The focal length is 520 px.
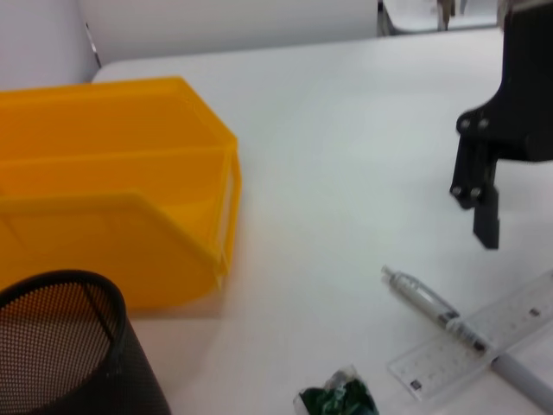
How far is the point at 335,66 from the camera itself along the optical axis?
64.4 cm

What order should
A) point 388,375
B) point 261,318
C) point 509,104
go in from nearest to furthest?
point 509,104 < point 388,375 < point 261,318

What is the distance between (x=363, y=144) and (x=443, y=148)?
0.241 ft

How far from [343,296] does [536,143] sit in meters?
0.160

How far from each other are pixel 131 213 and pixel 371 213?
0.207m

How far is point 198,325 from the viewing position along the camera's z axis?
367mm

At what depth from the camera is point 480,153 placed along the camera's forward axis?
295 millimetres

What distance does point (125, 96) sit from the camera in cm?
39.9

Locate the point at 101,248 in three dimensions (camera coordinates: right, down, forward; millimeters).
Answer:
(-106, 24, 331)

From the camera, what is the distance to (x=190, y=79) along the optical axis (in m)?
0.664

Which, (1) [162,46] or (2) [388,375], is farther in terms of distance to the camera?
(1) [162,46]

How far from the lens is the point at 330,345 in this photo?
342mm

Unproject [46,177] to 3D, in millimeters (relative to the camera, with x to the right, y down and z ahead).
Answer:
(-189, -27, 449)

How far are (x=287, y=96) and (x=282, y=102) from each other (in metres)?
0.014

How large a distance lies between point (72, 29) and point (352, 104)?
1.315ft

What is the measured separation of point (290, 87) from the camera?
617 mm

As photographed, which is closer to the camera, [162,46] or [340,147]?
[340,147]

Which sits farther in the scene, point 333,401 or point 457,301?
point 457,301

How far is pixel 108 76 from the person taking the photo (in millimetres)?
702

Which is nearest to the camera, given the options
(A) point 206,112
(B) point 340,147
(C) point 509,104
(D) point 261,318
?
(C) point 509,104

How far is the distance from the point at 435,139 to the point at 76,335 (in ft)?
1.187

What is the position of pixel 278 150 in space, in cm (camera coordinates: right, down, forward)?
(0.9, -5.9, 52.2)

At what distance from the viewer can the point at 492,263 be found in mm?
379
